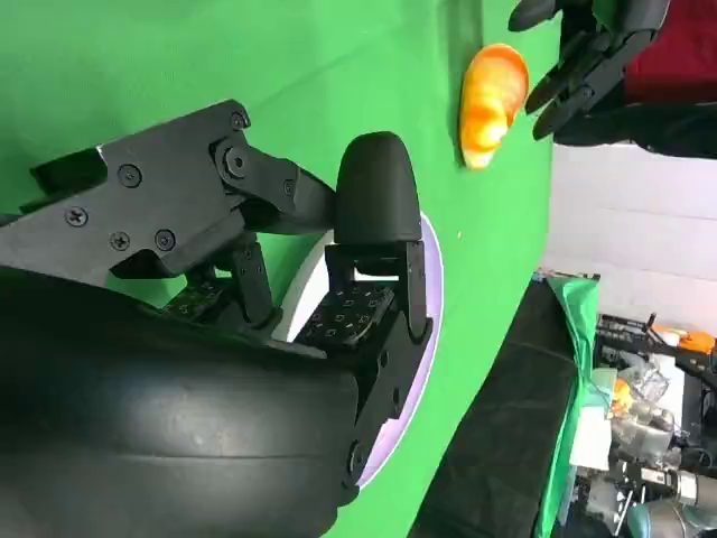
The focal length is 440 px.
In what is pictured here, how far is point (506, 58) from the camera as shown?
0.359 meters

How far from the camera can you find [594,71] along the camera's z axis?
319mm

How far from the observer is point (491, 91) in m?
0.359

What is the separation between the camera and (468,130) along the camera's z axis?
1.240ft

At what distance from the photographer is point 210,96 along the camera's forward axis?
185 mm

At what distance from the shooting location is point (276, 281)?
0.234 meters

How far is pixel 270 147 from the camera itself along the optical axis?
0.219m

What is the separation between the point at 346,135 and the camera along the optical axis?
0.267 m

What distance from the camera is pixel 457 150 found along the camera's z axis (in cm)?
40.5
